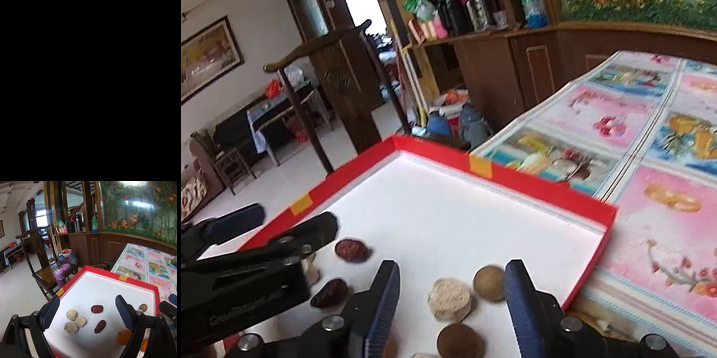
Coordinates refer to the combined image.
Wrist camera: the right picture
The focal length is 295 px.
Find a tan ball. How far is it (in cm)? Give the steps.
Position in the image: (489, 284)
Endpoints: (487, 264), (489, 302)
Apparent size = sqrt((489 - 487)^2 + (302 - 264)^2) = 38 px
Actual size ≈ 2.2 cm
Distance = focal length * actual size / apparent size = 295 * 2.2 / 38 = 17.1 cm
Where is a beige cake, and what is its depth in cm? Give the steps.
Position in the image: (450, 300)
Endpoints: (427, 300), (474, 300)
Apparent size = 474 - 427 = 47 px
Actual size ≈ 2.7 cm
Distance = focal length * actual size / apparent size = 295 * 2.7 / 47 = 16.9 cm
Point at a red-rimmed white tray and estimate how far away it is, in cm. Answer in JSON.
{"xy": [501, 171], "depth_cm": 23.3}
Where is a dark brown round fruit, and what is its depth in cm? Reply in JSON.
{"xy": [461, 347], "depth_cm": 13.8}
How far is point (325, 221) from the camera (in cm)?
15.8
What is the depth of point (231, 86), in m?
3.472
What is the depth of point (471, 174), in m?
0.263
